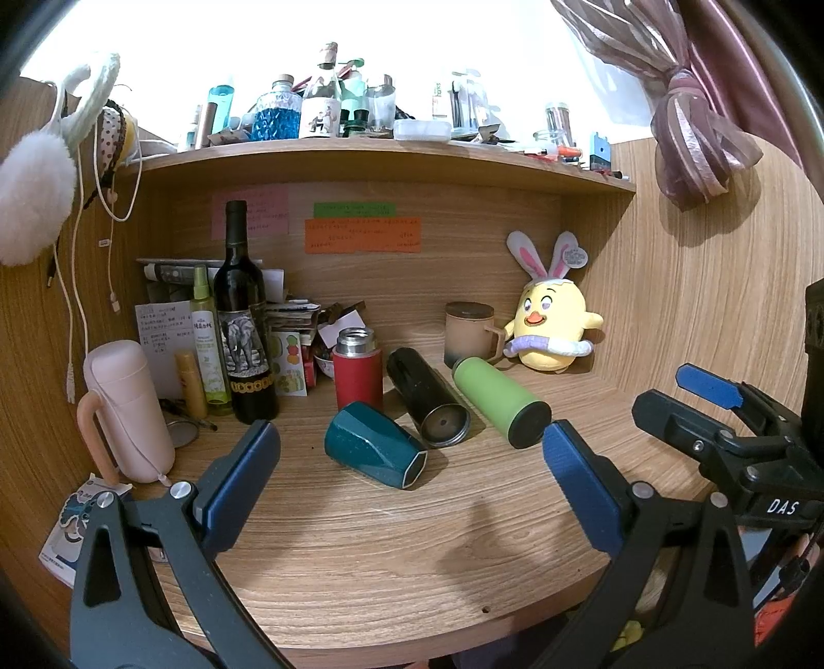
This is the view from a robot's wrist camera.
Trimming a strip off just one side edge, which side, left or right, would you crop to cut out the teal cup near x=374, y=452 but keep the green cup near x=500, y=399?
(A) right
(B) left

B

Which of the two gets the larger horizontal pixel coordinate, the green cup near x=500, y=399 or the red flask?
(A) the red flask
(B) the green cup

B

